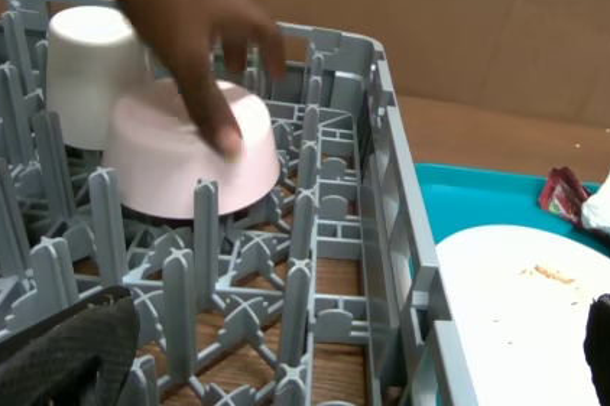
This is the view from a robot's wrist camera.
Input: Is it true that the part of the bowl seen at <158, 155> is anywhere but the left half of the image?
Output: no
Input: Would cropping away the left half of this picture keep the part of the bowl seen at <158, 155> in view?
Output: no
